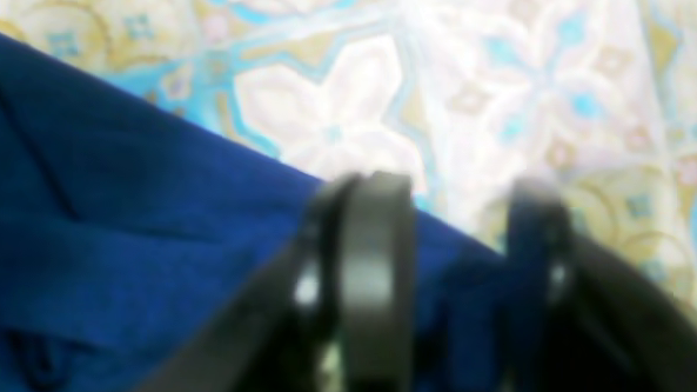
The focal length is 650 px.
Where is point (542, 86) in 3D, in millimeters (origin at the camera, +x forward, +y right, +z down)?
(256, 79, -44)

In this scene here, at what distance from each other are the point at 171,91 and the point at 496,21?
12.9cm

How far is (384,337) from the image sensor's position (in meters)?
0.09

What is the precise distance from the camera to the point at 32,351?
0.23 metres

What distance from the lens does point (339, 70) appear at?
0.26 meters

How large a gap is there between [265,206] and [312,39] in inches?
2.87

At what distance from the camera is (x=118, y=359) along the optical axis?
225mm

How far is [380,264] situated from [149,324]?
6.10 inches

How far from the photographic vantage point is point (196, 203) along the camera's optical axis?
0.23 meters

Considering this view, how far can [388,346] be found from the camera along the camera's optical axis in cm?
9.2

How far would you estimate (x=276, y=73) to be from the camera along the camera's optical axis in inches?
10.29

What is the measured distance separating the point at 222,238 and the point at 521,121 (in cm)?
12.3

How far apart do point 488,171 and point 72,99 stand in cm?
15.2

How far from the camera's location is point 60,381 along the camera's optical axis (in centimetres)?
22.7

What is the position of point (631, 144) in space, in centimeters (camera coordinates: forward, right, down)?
(25.2, 11.6, -2.1)

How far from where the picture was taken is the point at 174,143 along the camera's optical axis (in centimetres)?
24.1

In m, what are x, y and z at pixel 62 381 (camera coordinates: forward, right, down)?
(0.227, -0.094, 0.063)

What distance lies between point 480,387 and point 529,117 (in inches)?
4.30
